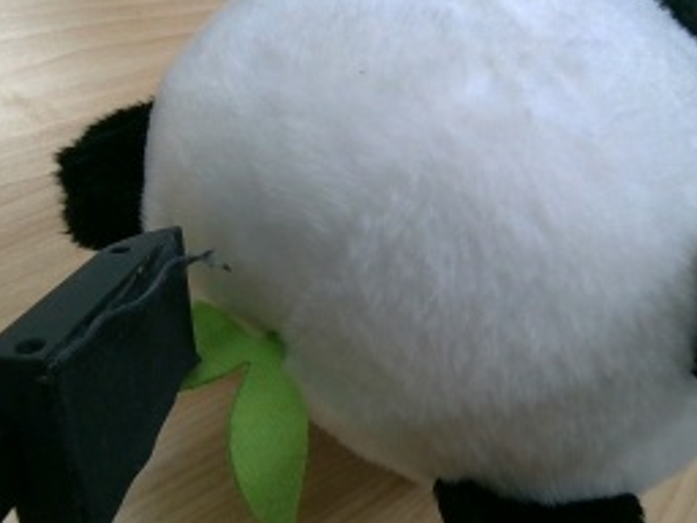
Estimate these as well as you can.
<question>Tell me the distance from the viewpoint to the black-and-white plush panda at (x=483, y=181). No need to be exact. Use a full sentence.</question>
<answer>The camera is separated from the black-and-white plush panda at (x=483, y=181) by 4 inches.</answer>
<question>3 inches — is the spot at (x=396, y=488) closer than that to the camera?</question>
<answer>No</answer>
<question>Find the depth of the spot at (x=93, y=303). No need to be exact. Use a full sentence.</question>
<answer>The camera's distance to the spot at (x=93, y=303) comes out to 3 inches.</answer>
